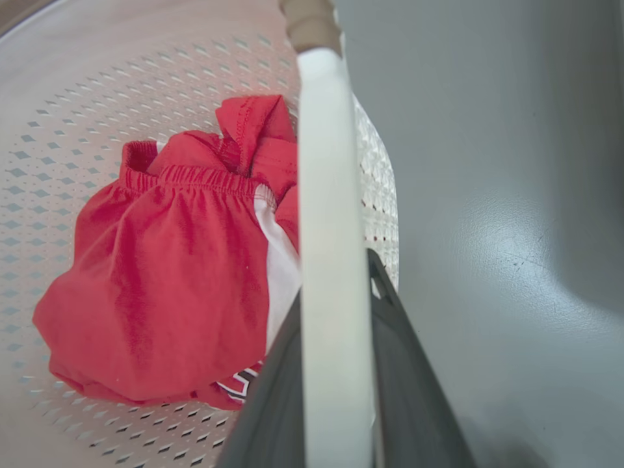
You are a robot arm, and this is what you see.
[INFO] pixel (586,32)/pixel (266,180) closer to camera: Pixel (266,180)
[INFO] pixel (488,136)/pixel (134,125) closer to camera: Pixel (134,125)
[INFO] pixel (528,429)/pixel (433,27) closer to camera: Pixel (528,429)
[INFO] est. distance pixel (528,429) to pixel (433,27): 0.46 m
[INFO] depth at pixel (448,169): 0.35 m
